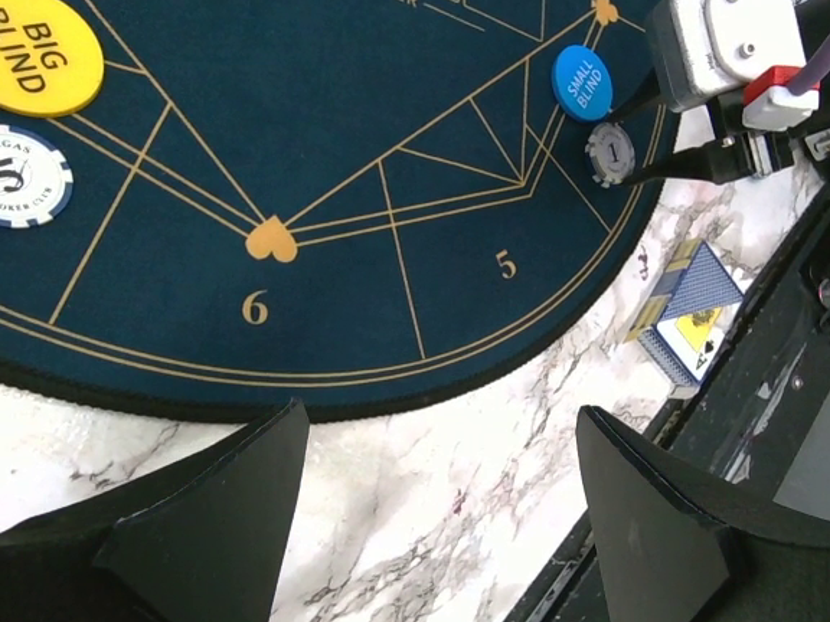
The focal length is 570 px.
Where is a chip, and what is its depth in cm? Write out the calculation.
Location: (36, 179)
Opposite edges: (36, 134), (36, 225)
Size in pixels = 225 − 134 = 91 px
True size ≈ 3.7 cm
Distance = focal length × true size / size in pixels = 570 × 3.7 / 91 = 23.2 cm
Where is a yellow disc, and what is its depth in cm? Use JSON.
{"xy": [52, 64], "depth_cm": 22.6}
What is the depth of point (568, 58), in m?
0.368
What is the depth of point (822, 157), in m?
0.522
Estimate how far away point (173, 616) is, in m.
0.082
